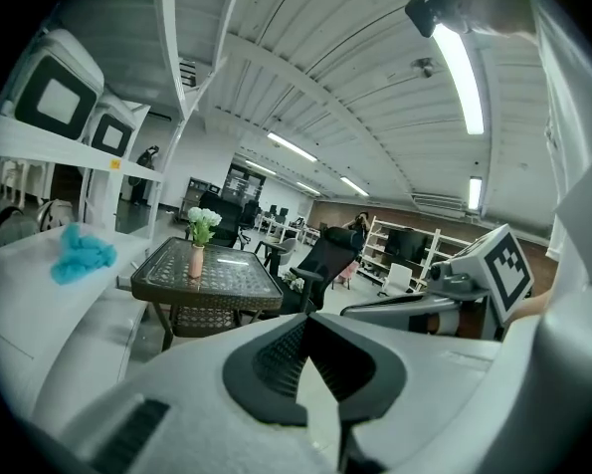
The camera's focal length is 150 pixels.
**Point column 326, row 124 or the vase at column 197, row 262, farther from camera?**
Point column 326, row 124.

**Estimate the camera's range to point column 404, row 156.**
230.5 centimeters.

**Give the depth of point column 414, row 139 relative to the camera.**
177.3 centimeters.

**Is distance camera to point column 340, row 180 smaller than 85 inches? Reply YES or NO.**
NO.

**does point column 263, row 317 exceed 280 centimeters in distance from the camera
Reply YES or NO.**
NO.

